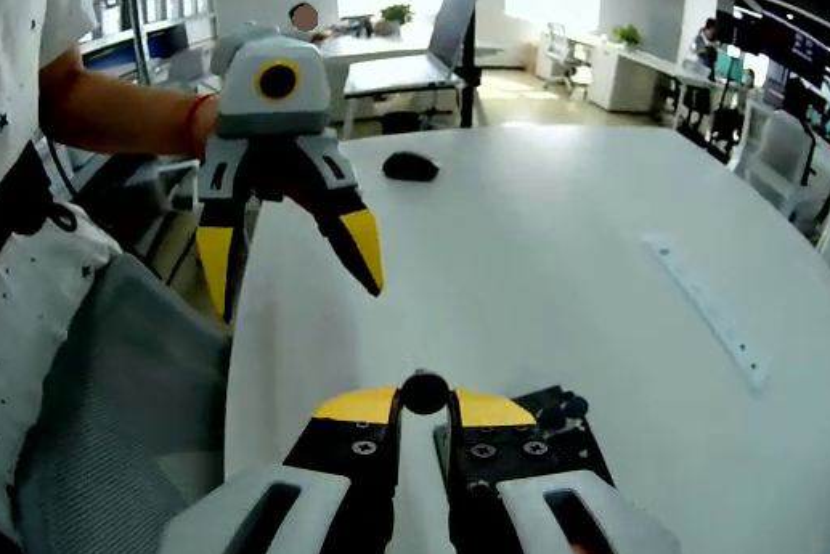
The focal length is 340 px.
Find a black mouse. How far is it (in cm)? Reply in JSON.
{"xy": [406, 166], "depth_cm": 58.1}
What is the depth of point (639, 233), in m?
0.47
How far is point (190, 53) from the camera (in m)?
1.95
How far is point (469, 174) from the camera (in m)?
0.60
